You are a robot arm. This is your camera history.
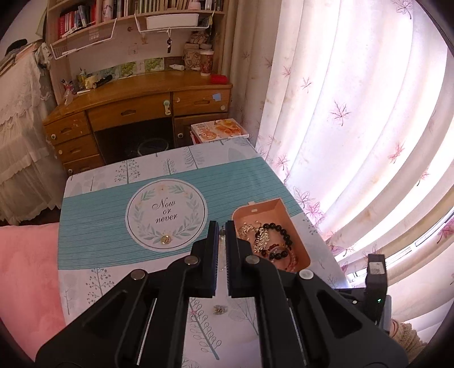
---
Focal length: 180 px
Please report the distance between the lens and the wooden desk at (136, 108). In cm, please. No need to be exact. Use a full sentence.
From the viewpoint of this photo, the wooden desk at (136, 108) is 78 centimeters away.

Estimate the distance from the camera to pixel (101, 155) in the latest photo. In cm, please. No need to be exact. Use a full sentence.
Measured from the camera, pixel (101, 155) in the latest photo is 88 centimeters away.

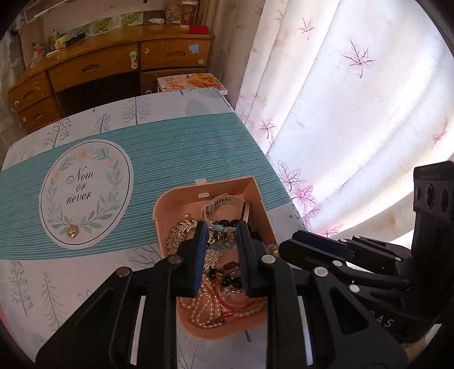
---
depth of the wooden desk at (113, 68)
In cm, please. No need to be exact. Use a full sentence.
The z-distance from the camera to the wooden desk at (113, 68) is 55 centimeters.

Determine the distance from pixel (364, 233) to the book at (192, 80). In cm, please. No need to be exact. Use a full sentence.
The 3D distance between pixel (364, 233) and the book at (192, 80) comes to 71 centimeters.

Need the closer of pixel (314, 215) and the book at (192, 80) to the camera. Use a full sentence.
The nearer to the camera, of pixel (314, 215) and the book at (192, 80), is pixel (314, 215).

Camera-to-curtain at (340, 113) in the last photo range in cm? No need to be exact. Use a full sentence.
Relative to the camera, the curtain at (340, 113) in the last photo sits at a depth of 25 centimeters.

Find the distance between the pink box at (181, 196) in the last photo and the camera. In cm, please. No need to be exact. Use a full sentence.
The estimated depth of the pink box at (181, 196) in the last photo from the camera is 21 centimeters.

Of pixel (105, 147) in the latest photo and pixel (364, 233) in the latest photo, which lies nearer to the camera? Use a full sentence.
Weighing pixel (105, 147) in the latest photo against pixel (364, 233) in the latest photo for camera distance, the nearer is pixel (364, 233) in the latest photo.

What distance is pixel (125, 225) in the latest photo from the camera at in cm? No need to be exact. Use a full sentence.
Pixel (125, 225) in the latest photo is at a depth of 20 centimeters.

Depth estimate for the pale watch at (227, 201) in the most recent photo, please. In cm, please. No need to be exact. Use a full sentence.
The distance between the lens and the pale watch at (227, 201) in the most recent photo is 24 centimeters.

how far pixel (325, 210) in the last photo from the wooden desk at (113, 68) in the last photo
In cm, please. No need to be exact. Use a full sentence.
The distance separating pixel (325, 210) in the last photo and the wooden desk at (113, 68) in the last photo is roughly 93 centimeters.

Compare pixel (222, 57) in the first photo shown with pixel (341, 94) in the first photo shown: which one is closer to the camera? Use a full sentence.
The nearer to the camera, of pixel (222, 57) in the first photo shown and pixel (341, 94) in the first photo shown, is pixel (341, 94) in the first photo shown.

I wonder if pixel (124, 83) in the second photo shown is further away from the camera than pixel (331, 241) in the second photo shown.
yep

